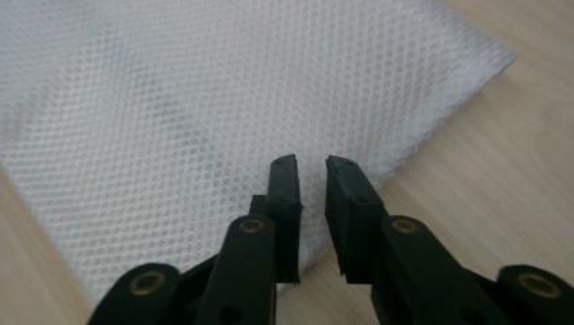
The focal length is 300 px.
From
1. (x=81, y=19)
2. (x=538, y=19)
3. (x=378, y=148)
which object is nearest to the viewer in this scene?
(x=378, y=148)

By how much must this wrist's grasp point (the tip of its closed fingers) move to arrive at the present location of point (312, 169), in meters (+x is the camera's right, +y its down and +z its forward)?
(0.001, -0.004, 0.001)

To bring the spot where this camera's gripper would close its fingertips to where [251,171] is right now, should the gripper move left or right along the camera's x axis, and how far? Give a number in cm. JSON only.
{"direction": "left", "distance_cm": 2.3}

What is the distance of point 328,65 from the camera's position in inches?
4.90

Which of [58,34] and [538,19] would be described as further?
[58,34]

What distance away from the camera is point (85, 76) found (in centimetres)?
15.1

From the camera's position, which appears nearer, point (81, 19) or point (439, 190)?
point (439, 190)

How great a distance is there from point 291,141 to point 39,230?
129mm

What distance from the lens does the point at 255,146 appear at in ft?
0.393

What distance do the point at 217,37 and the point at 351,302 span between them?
0.459 feet

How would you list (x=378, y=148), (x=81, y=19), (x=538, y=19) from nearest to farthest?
(x=378, y=148) < (x=538, y=19) < (x=81, y=19)

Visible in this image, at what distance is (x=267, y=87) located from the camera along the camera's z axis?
12.9 cm

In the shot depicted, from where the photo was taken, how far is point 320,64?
126mm

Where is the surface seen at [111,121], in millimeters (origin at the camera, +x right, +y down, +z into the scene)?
(-84, -20, 141)

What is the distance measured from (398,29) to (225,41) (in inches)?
3.26

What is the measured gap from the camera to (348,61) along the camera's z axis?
0.399ft

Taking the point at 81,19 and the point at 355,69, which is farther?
the point at 81,19

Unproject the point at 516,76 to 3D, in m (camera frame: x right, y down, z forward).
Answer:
(0.100, -0.037, 0.127)

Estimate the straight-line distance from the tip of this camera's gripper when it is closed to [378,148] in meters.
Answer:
0.028

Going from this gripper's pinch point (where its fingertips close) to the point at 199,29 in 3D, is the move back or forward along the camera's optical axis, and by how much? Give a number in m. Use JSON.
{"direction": "forward", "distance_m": 0.040}

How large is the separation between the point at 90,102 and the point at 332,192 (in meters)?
0.132

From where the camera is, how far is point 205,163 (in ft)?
0.400

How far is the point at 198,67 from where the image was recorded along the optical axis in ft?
0.460

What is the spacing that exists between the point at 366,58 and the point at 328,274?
90 mm

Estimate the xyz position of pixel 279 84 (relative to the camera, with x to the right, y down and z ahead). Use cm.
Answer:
(-0.3, -3.4, 12.8)

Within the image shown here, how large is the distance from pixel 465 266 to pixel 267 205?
94 millimetres

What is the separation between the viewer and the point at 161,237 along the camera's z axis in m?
0.116
